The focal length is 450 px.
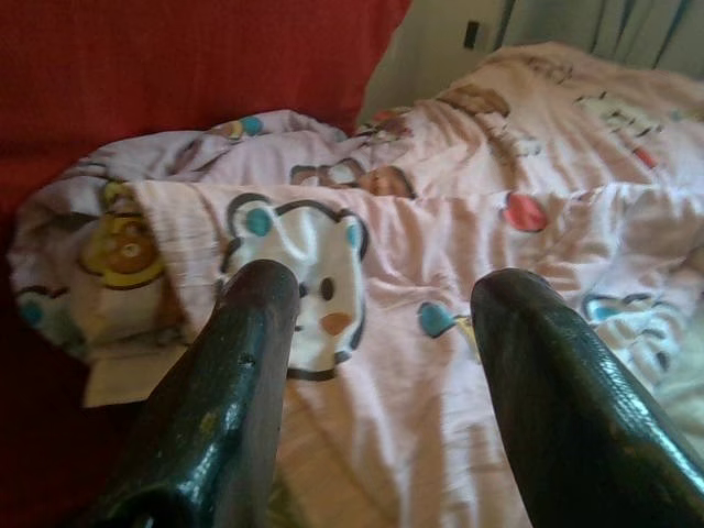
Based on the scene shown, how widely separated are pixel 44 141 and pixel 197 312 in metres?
0.26

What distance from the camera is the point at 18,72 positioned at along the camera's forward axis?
39.5 centimetres

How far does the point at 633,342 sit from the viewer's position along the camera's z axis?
464 mm

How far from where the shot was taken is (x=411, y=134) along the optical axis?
0.79m

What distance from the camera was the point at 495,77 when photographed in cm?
109.1

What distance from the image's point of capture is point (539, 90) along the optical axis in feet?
3.37

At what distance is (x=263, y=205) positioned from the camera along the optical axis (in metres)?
0.44

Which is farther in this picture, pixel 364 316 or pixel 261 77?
pixel 261 77

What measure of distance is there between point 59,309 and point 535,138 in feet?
2.60

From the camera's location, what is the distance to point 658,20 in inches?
47.41

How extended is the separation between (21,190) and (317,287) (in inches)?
13.59

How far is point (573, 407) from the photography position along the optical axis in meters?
0.06

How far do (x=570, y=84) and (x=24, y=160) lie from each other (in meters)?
1.12

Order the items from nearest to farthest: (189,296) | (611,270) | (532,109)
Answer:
1. (189,296)
2. (611,270)
3. (532,109)

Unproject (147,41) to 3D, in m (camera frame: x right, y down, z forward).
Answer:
(-0.215, -0.235, 0.463)

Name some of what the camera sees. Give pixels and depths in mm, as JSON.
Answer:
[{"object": "blanket", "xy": [441, 274], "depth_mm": 512}]

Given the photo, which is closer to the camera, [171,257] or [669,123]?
[171,257]

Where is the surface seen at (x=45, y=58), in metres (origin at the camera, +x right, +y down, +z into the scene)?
(-0.281, -0.188, 0.404)
